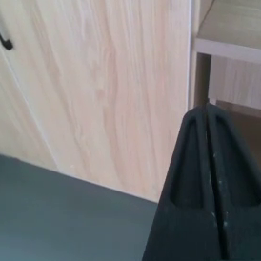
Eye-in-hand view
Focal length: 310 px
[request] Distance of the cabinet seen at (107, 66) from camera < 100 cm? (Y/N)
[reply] Y
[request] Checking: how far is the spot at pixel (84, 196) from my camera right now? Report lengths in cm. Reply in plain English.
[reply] Looking through the camera, the spot at pixel (84, 196) is about 102.5 cm away.
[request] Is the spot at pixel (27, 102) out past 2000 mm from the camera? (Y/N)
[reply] N
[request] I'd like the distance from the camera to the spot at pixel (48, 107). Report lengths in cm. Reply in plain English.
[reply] The spot at pixel (48, 107) appears at a camera distance of 79.8 cm.
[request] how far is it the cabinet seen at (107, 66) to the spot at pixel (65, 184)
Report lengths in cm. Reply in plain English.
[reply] The vector from the cabinet seen at (107, 66) to the spot at pixel (65, 184) has a length of 55.5 cm.
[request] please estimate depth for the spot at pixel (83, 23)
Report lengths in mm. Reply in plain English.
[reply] The range from the camera to the spot at pixel (83, 23) is 575 mm.
